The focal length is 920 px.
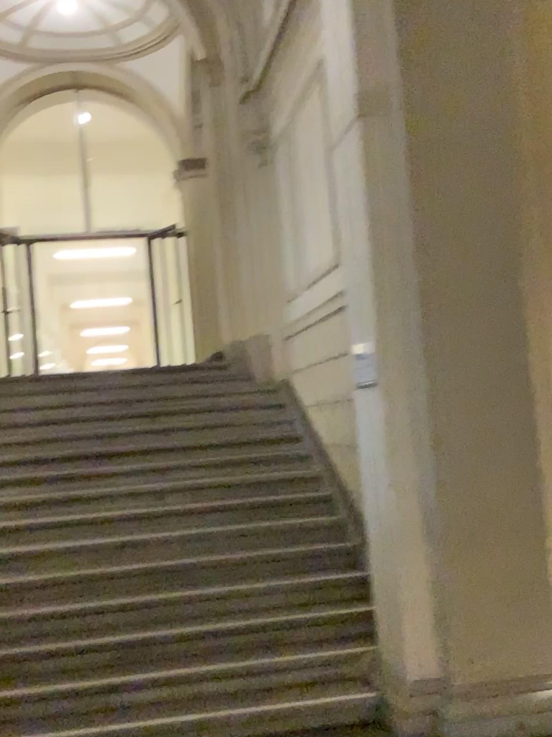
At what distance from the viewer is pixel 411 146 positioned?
15.2ft

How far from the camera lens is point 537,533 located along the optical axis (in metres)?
4.60

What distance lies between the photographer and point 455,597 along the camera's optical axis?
4.50m

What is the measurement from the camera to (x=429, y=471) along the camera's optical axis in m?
4.52

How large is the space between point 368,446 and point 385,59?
1976 millimetres

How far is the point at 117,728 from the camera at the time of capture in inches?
181

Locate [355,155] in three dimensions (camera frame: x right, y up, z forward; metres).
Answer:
(0.41, 1.09, 4.74)

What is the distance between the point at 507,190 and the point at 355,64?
1023mm

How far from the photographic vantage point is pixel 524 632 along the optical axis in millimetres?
4556

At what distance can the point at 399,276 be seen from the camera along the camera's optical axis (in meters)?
4.62

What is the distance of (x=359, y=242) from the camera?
472 centimetres

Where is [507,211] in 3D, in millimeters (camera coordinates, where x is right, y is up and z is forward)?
(1168, 792, 4697)

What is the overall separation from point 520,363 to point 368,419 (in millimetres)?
810

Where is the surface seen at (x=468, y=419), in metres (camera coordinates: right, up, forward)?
(0.94, -0.25, 4.56)

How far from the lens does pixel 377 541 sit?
4.79 meters
